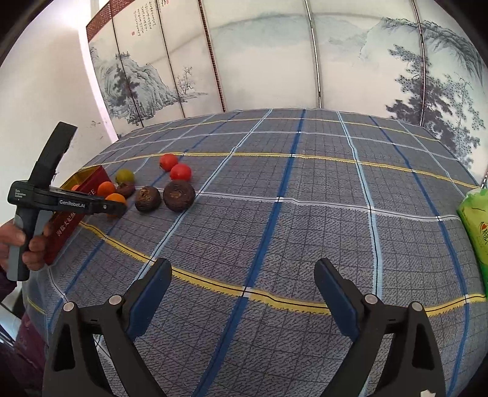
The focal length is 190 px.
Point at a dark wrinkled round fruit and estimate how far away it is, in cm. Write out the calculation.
Location: (178, 194)
Edge pixels: (166, 205), (191, 185)
Apparent size = sqrt((191 - 166)**2 + (205 - 185)**2) = 32 px
Actual size ~ 3.8 cm
Depth = focal length * actual size / apparent size = 190 * 3.8 / 32 = 22.6 cm
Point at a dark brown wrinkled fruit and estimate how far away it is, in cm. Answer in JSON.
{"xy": [126, 189], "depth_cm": 26.9}
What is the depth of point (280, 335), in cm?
10.3
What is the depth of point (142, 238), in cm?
19.6
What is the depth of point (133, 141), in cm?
59.1
